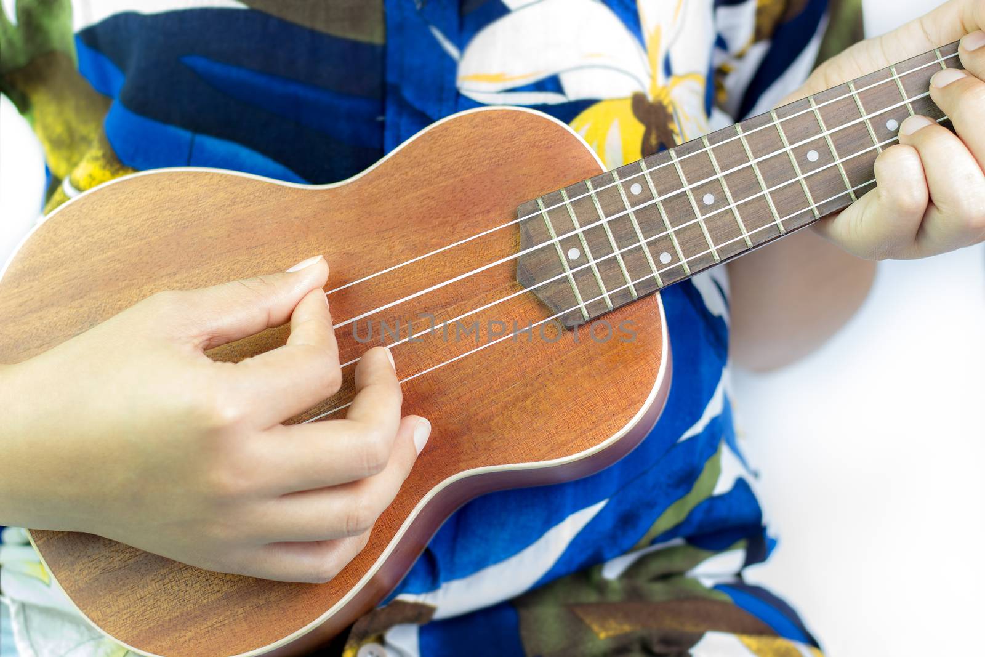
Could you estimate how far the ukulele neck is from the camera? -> I'd estimate 28.7cm.
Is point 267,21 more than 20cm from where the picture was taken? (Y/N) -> Y
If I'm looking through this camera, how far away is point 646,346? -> Roughly 28.8cm.
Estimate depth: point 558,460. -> Approximately 28.1cm.
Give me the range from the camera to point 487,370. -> 28.5cm, roughly.
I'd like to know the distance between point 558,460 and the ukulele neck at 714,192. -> I get 11.7cm.
